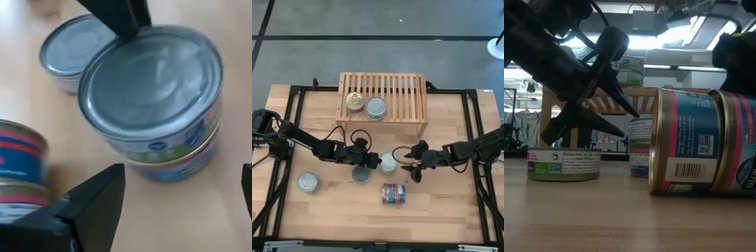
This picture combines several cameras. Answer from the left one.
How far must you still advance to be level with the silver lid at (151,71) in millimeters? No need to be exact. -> 56mm.
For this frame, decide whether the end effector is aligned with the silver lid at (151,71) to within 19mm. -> No.
